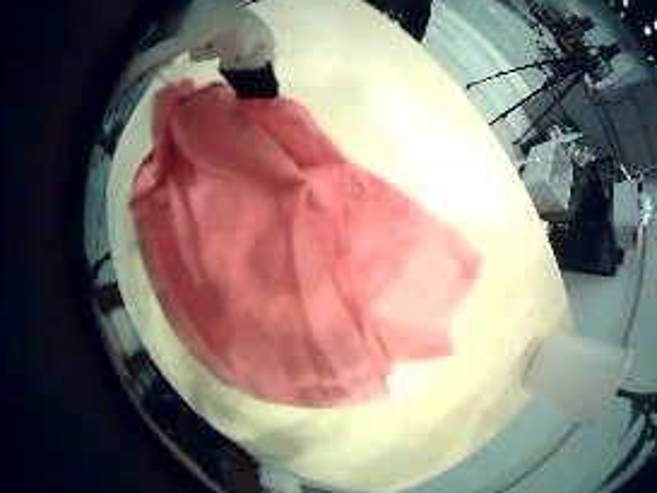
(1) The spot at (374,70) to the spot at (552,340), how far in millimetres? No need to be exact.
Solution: 610 mm
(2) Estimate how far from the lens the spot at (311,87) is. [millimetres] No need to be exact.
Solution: 187 mm
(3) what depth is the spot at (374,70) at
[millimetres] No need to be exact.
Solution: 178 mm
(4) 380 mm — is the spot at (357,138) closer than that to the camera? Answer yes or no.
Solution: yes
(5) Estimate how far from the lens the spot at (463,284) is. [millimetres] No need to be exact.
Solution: 170 mm
